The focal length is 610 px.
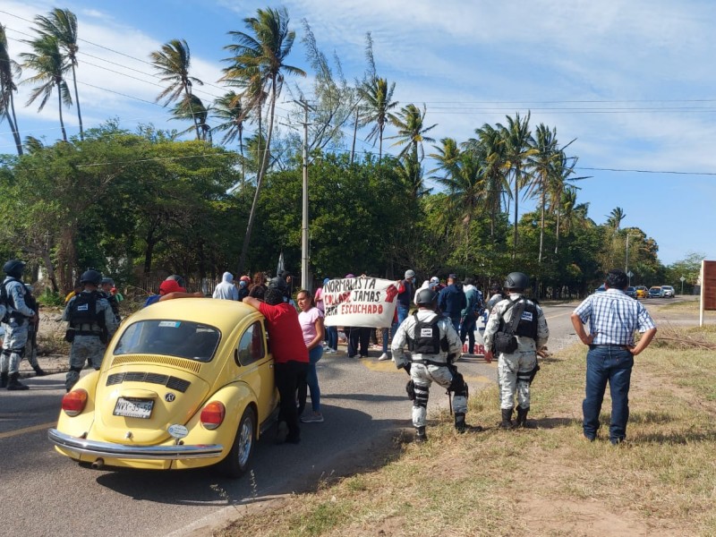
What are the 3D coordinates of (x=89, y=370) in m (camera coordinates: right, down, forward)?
(-4.94, 1.87, 11.23)

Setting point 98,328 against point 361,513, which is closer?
point 361,513

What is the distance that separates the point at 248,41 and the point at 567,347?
24.9 meters

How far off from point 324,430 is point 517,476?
2779 millimetres

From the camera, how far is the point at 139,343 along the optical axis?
584 cm

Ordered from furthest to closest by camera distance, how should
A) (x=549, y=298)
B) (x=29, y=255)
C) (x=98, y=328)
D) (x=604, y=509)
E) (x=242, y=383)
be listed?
(x=549, y=298) > (x=29, y=255) > (x=98, y=328) > (x=242, y=383) > (x=604, y=509)

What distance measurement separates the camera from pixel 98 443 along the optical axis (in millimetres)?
5012

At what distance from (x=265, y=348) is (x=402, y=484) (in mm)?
2142

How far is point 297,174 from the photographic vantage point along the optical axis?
3772 centimetres

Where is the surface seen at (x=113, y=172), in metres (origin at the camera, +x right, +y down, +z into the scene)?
(-11.34, -4.46, 28.25)

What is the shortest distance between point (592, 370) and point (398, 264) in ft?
118

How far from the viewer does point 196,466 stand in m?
5.04

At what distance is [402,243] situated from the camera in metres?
41.5

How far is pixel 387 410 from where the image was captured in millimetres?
8672

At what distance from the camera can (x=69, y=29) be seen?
1673 inches

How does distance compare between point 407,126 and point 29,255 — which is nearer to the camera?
point 29,255

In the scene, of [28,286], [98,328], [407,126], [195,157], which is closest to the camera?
[98,328]

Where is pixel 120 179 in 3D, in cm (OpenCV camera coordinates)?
(-1125, -422, 2888)

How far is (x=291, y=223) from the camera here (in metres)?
36.7

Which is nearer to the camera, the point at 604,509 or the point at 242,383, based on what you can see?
the point at 604,509

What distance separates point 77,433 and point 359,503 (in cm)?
245

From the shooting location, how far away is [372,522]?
448 cm

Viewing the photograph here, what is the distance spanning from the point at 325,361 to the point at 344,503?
7955 mm
